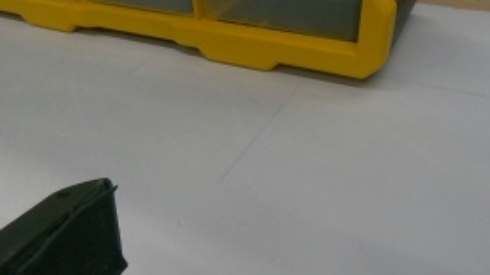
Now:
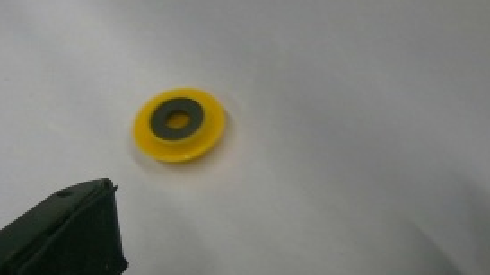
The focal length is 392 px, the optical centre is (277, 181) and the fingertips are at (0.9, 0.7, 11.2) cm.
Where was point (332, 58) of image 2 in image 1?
[57, 124]
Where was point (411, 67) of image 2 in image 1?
[108, 119]
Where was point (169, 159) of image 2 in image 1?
out of view
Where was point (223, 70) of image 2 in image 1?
out of view
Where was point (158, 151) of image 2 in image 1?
out of view
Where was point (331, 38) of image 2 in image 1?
[57, 115]
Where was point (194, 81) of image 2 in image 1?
out of view
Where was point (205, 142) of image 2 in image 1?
out of view
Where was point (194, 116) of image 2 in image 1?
out of view
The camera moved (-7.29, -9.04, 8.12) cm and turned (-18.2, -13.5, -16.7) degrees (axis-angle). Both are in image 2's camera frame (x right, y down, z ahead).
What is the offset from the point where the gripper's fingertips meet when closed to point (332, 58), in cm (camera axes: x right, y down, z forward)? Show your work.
Match in image 1: (57, 124)
Lens distortion: small
With the camera's turn undone = (57, 124) rotated by (18.2, 13.5, 16.7) degrees = (190, -53)
Shift in x = 190 - 332 = -142 px
Pixels from centre = 190 - 277 = -87 px
Depth = (focal length × move right - pixels from centre × move ahead) / shift = (392 × (-7.29) - (-87) × 8.12) / (-142) = (-2857.68 - (-706.44)) / (-142) = -2151.24 / (-142) = 15.1 cm
Right of the camera = (x - centre x) × depth / focal length = (332 - 277) × 15.1 / 392 = 2.1 cm
Down from the camera = (y - centre y) × depth / focal length = (58 - 181) × 15.1 / 392 = -4.7 cm
From the fingertips = (right, down, depth) - fingertips = (2.1, -4.7, 15.1) - (0.9, 0.7, 11.2) = (1.2, -5.4, 3.9) cm
Between the fingers? no
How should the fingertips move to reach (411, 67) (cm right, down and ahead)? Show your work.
Match in image 1: (108, 119)
Lens distortion: small
With the camera's turn undone = (108, 119) rotated by (18.2, 13.5, 16.7) degrees = (239, -47)
Shift in x = 239 - 411 = -172 px
Pixels from centre = 239 - 277 = -38 px
Depth = (focal length × move right - pixels from centre × move ahead) / shift = (392 × (-7.29) - (-38) × 8.12) / (-172) = (-2857.68 - (-308.56)) / (-172) = -2549.12 / (-172) = 14.8 cm
Right of the camera = (x - centre x) × depth / focal length = (411 - 277) × 14.8 / 392 = 5.1 cm
Down from the camera = (y - centre y) × depth / focal length = (67 - 181) × 14.8 / 392 = -4.3 cm
From the fingertips = (right, down, depth) - fingertips = (5.1, -4.3, 14.8) - (0.9, 0.7, 11.2) = (4.2, -5.0, 3.6) cm
Between the fingers? no
